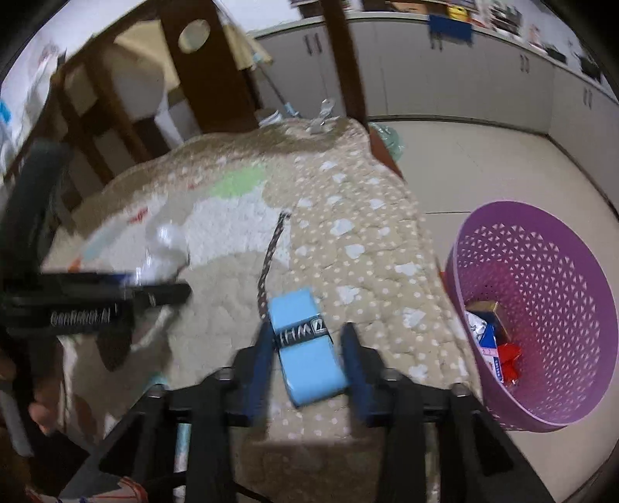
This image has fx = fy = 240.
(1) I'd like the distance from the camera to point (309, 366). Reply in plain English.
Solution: That's 9.7 cm.
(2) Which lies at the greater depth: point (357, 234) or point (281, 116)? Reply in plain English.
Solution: The more distant is point (281, 116).
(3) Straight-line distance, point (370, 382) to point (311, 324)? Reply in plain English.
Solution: Somewhere around 4.6 cm.
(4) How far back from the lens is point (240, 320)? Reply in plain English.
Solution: Close to 14.6 cm.
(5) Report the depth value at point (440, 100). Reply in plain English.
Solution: Around 106.0 cm.
